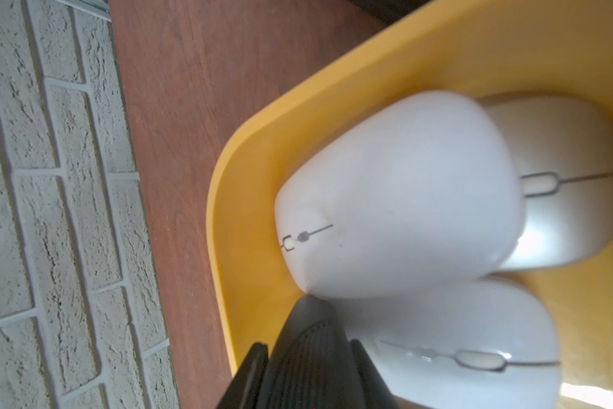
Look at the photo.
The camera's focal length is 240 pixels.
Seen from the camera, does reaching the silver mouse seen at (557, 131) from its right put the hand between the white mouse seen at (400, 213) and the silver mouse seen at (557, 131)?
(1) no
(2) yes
1
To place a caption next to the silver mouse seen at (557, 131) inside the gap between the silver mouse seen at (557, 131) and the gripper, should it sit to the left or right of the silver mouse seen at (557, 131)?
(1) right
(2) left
2
